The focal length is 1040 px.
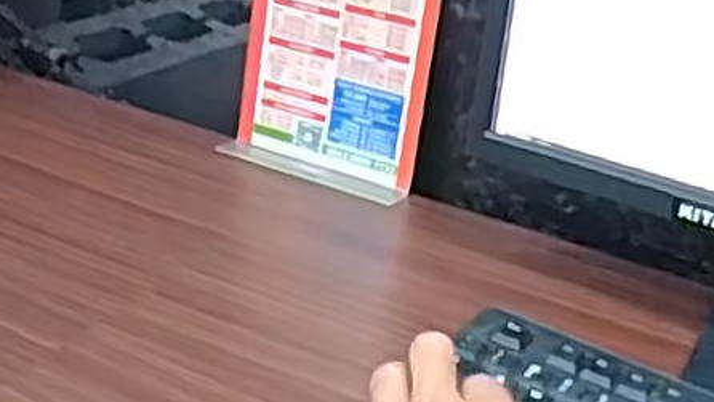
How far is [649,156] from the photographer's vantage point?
583mm

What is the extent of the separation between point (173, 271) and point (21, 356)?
0.129m

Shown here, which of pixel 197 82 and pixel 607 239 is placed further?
pixel 197 82

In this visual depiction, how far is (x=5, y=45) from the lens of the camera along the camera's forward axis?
960 millimetres

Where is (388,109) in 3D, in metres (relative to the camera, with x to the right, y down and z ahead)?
(0.023, -0.066, 0.747)

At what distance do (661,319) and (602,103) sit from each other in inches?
5.59

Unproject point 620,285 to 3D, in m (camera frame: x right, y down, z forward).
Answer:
(0.170, 0.054, 0.676)

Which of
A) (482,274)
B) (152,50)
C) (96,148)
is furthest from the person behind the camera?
(152,50)

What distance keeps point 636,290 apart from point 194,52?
1.342 feet

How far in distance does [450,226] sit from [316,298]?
0.440ft

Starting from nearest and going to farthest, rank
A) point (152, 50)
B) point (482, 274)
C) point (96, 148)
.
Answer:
point (482, 274)
point (96, 148)
point (152, 50)

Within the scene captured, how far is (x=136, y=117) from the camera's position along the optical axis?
858mm

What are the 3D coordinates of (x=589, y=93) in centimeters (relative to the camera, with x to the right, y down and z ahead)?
(13.3, -6.2, 59.0)

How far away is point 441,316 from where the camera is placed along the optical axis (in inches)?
25.19

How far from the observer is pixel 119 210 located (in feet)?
2.364

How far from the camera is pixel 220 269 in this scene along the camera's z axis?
2.176ft

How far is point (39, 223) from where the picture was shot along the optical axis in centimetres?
68.4

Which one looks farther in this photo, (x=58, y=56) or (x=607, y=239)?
(x=58, y=56)

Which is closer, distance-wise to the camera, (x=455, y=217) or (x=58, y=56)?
(x=455, y=217)

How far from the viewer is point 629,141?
1.930 ft

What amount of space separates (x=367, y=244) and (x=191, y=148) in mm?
192

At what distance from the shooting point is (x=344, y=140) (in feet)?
2.535
